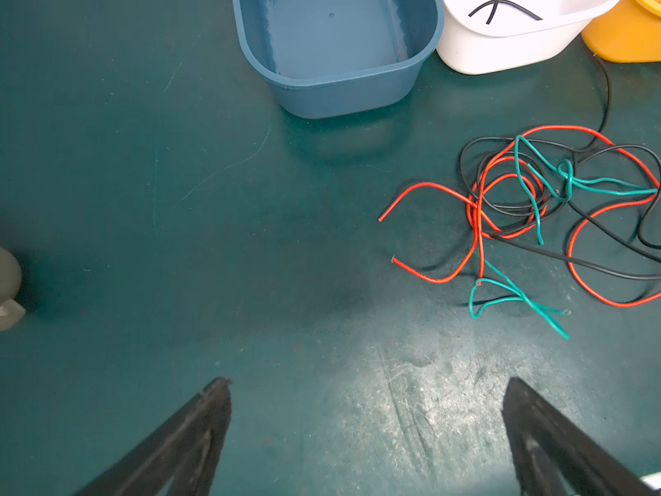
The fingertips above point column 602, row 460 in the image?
Yes.
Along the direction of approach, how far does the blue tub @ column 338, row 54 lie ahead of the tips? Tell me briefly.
27.2 cm ahead.
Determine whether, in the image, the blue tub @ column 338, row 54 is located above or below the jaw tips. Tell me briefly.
In the image, the blue tub @ column 338, row 54 is above the jaw tips.
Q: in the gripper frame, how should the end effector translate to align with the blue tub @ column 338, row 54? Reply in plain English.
2.3 cm to the left and 11.8 cm up to line up with the blue tub @ column 338, row 54.
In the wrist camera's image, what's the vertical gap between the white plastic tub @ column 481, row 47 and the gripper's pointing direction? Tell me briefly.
Target offset 11.9 cm up.
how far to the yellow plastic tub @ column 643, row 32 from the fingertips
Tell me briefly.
37.5 cm away.
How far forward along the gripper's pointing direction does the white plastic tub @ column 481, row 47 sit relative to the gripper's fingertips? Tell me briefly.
About 22.5 cm.
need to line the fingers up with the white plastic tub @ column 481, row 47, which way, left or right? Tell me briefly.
Looks like right.
